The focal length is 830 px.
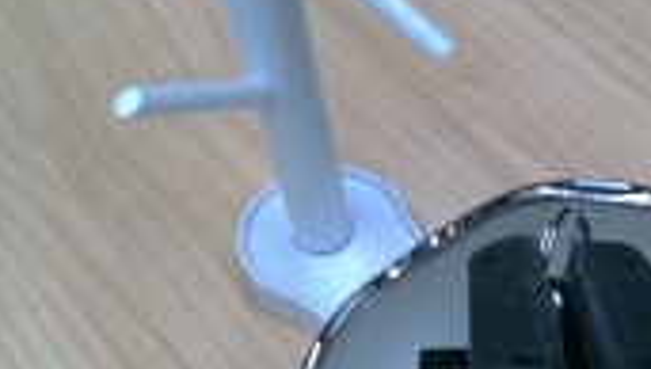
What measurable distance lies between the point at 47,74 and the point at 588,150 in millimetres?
232

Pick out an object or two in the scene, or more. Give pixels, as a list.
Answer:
- thin metal ring [565, 233]

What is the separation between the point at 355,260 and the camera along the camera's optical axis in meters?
0.276

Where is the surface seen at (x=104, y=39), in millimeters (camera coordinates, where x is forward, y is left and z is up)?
(399, 94, 62)

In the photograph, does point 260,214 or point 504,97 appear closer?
point 260,214

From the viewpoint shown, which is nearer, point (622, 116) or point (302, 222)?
point (302, 222)

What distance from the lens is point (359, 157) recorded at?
326 millimetres

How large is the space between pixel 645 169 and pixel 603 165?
0.051 feet

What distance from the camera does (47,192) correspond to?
34.1cm

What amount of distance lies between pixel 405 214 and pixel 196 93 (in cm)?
10.1

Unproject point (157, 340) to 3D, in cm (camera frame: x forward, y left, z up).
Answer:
(28.6, 5.4, -5.2)

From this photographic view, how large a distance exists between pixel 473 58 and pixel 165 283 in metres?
0.155

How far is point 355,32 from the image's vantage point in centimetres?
37.5

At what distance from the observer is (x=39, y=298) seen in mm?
307

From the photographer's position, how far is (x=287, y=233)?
0.948ft

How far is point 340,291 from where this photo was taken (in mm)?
270

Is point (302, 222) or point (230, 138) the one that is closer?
point (302, 222)

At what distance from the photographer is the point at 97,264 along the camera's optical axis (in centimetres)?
31.3
